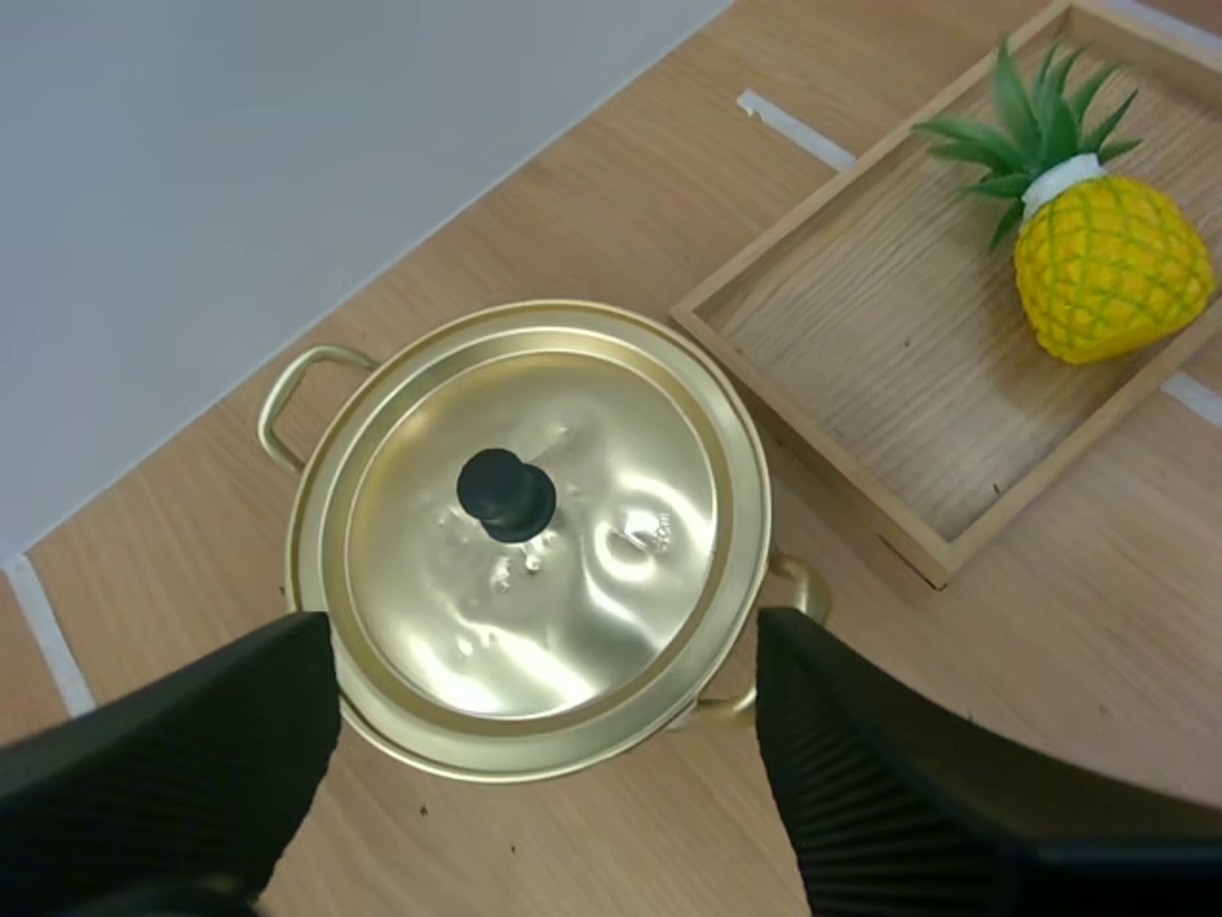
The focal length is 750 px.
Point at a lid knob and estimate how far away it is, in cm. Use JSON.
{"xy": [505, 493], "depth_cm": 22.7}
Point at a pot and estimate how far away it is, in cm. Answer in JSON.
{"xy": [310, 575], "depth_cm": 25.8}
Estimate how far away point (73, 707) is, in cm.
33.6
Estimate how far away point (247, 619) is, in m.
0.34
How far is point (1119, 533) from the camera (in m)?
0.28
